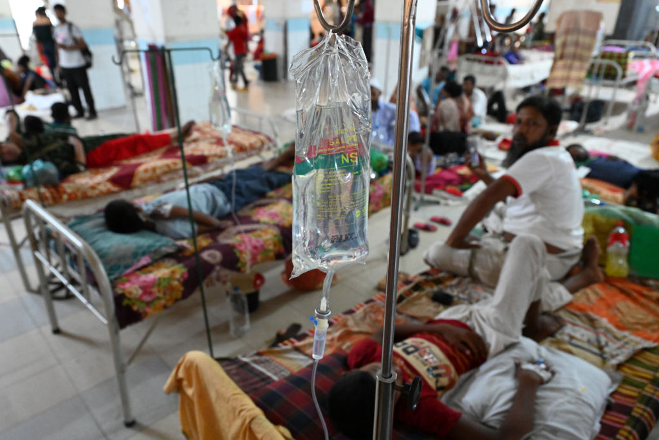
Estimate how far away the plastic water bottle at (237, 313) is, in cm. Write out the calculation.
Opposite edges: (237, 290), (240, 336)
True span: about 27.2 cm
Span in the image = sqrt((240 - 237)^2 + (336 - 290)^2) = 46 px
Focal length: about 460 px
Distance from the camera = focal length * true span / span in the image = 460 * 27.2 / 46 = 272.0 cm
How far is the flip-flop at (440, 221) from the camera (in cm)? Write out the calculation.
Opposite edges: (430, 217), (451, 223)
True span: about 19.3 cm
Span in the image = sqrt((451 - 430)^2 + (223 - 217)^2) = 22 px
Distance from the camera = focal length * true span / span in the image = 460 * 19.3 / 22 = 403.5 cm
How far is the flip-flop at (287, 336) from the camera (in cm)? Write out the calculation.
Opposite edges: (270, 345), (302, 327)
True span: about 20.6 cm
Span in the image = sqrt((302 - 270)^2 + (345 - 327)^2) = 37 px
Distance from the camera = focal length * true span / span in the image = 460 * 20.6 / 37 = 256.1 cm
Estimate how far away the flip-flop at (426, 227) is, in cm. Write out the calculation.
Opposite edges: (413, 224), (436, 229)
True span: about 20.4 cm
Span in the image = sqrt((436 - 413)^2 + (229 - 224)^2) = 24 px
Distance from the camera = focal length * true span / span in the image = 460 * 20.4 / 24 = 391.0 cm
